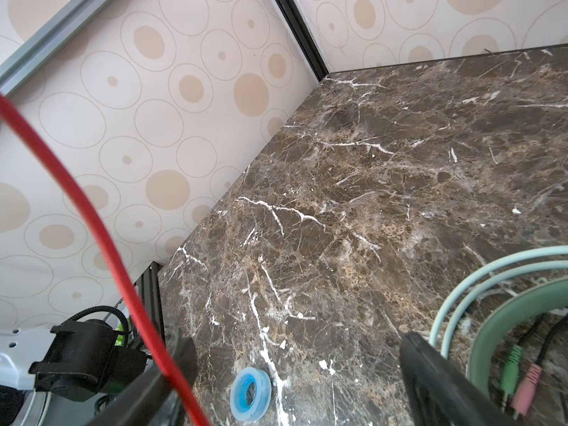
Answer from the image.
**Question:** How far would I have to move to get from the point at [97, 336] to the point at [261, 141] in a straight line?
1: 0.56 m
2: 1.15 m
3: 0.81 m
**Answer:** 1

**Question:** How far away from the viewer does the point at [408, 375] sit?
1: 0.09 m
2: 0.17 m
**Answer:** 1

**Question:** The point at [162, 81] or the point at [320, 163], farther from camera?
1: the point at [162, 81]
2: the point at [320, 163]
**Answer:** 1

